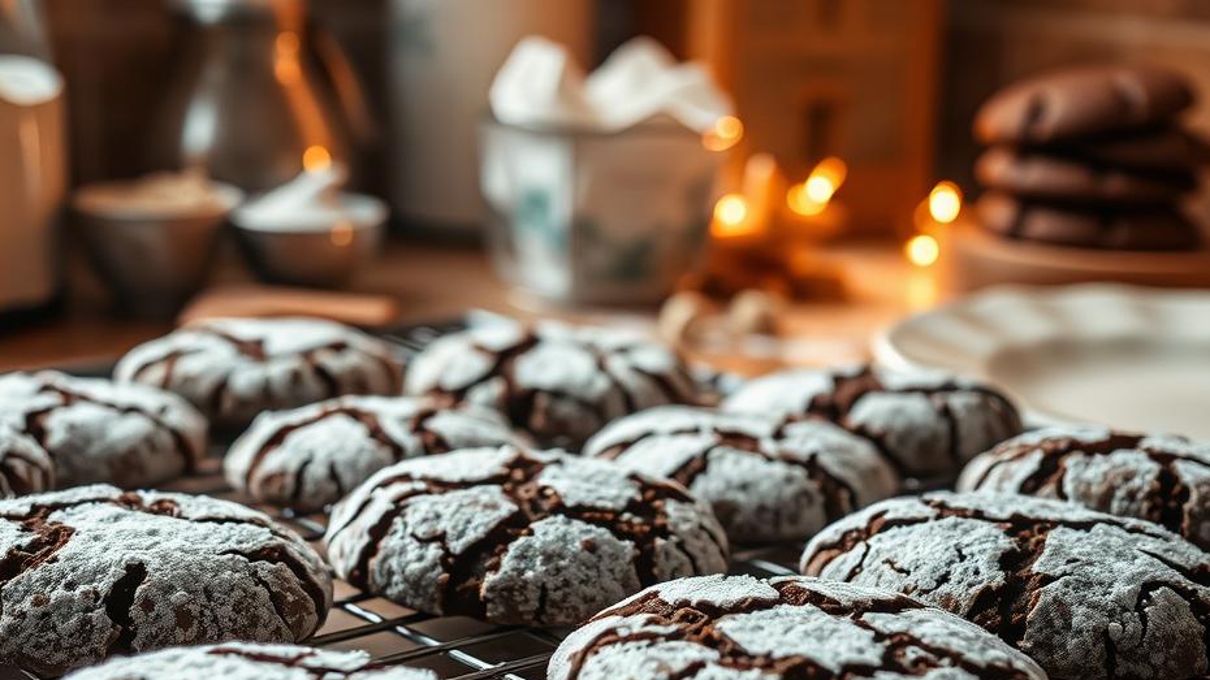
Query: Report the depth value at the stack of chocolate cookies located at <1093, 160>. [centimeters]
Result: Looks like 102.7 cm.
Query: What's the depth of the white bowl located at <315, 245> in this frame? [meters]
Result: Maybe 1.028 m.
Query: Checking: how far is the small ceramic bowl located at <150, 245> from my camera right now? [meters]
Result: Close to 1.008 m.
